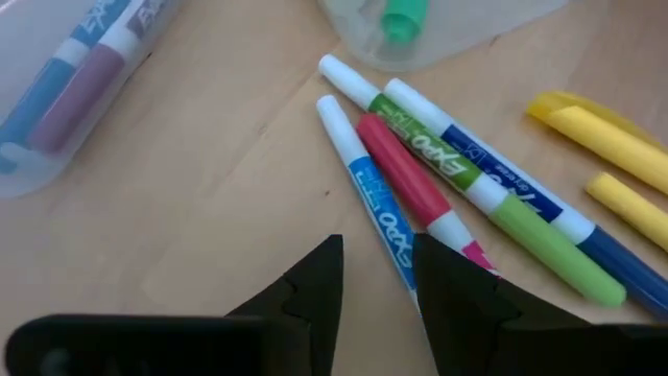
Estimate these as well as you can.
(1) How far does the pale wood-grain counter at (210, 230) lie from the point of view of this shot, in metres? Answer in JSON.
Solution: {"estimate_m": 0.124}
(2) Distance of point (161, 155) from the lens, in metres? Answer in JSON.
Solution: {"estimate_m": 0.134}
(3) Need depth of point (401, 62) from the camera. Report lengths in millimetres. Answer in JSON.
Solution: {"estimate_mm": 145}
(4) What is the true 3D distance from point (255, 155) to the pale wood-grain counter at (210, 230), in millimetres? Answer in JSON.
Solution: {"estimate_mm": 33}
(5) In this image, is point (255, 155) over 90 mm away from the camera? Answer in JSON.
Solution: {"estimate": true}
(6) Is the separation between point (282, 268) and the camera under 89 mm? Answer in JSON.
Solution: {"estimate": false}
